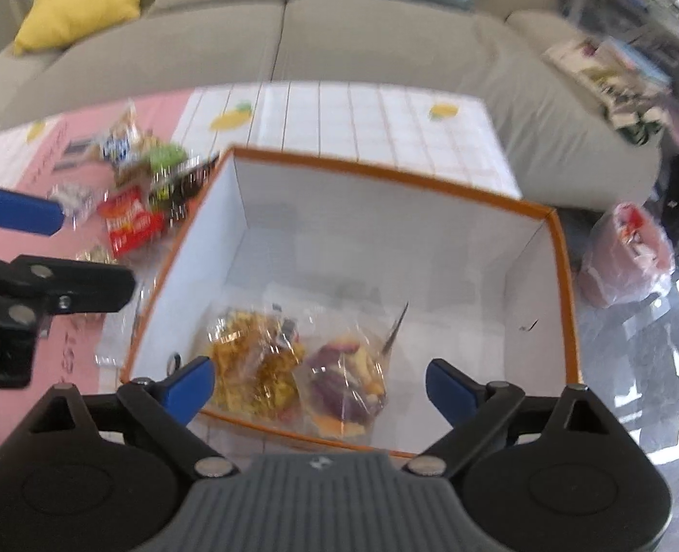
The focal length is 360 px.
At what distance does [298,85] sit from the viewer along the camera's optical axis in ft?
1.761

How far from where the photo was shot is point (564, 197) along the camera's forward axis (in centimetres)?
75.3

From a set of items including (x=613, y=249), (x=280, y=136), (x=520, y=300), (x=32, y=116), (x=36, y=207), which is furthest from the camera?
(x=613, y=249)

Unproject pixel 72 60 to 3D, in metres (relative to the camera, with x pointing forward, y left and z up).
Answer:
(0.624, 0.687, 0.567)

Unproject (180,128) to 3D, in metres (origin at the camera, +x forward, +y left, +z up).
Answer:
(0.468, 0.233, 0.218)

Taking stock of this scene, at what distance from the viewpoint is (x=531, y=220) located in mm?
289

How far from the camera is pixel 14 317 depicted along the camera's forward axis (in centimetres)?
5.9

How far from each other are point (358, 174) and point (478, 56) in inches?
23.34

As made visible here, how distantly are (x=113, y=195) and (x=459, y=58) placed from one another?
67.9 centimetres

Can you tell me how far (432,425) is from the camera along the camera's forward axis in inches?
11.39

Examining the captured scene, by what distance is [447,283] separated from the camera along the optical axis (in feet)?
1.180

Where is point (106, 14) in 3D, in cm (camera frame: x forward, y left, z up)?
(66.9, 65.6, 75.7)

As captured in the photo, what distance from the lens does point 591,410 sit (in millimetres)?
66

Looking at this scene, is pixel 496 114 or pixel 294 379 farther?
pixel 496 114

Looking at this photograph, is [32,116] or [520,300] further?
[32,116]

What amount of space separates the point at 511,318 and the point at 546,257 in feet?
0.248

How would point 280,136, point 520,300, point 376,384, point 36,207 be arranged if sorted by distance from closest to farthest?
point 36,207
point 376,384
point 520,300
point 280,136

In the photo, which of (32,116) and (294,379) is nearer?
(294,379)

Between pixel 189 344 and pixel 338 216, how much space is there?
0.176 metres

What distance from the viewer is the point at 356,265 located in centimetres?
36.2

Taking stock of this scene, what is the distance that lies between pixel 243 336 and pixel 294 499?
0.248m

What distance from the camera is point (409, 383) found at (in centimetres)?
30.9

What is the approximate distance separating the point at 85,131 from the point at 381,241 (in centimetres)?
52.9
